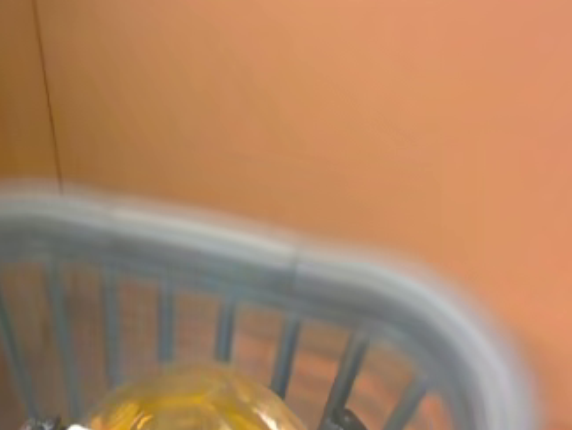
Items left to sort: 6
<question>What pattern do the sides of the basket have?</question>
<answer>The sides have a row of narrow upright bars with gaps between them.</answer>
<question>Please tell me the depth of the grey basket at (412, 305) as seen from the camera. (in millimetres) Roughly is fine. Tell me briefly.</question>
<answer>Roughly 275 millimetres from the viewpoint.</answer>
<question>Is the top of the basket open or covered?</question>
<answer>The top of the basket looks open, with no lid in view.</answer>
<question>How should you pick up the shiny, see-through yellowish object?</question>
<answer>Gently, with a light but secure grip.</answer>
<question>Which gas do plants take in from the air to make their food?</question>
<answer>Carbon dioxide</answer>
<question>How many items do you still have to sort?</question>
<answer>6 items</answer>
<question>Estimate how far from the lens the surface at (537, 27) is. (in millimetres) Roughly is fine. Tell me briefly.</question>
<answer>I'd estimate 351 millimetres.</answer>
